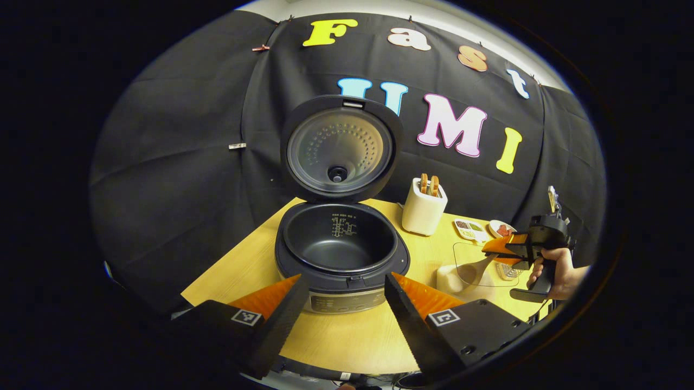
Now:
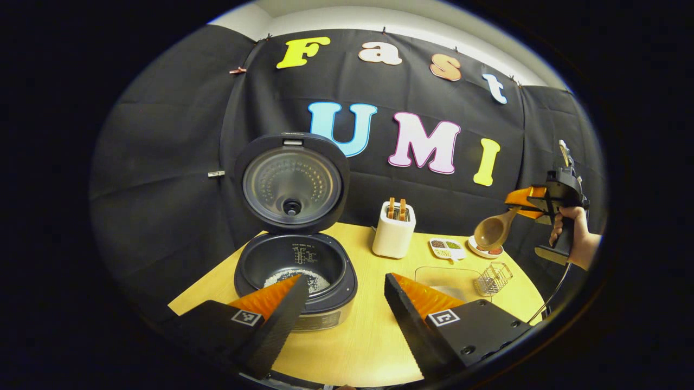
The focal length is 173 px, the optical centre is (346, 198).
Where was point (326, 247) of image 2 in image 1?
[370, 217]
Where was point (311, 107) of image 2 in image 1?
[341, 82]
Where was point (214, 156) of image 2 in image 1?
[235, 129]
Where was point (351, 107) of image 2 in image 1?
[382, 85]
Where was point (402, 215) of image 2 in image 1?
[434, 191]
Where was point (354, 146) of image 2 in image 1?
hidden
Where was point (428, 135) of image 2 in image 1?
[457, 118]
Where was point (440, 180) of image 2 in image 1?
[466, 162]
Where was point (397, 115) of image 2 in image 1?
[427, 96]
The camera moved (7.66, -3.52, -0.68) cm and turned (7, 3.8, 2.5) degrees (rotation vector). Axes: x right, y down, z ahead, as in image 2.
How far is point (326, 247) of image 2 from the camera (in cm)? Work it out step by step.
Match in image 1: (370, 217)
Lens distortion: too large to triangulate
Estimated depth ~ 38.3 cm
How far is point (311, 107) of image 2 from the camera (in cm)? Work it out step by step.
Match in image 1: (341, 82)
Lens distortion: too large to triangulate
Estimated depth ~ 74.3 cm
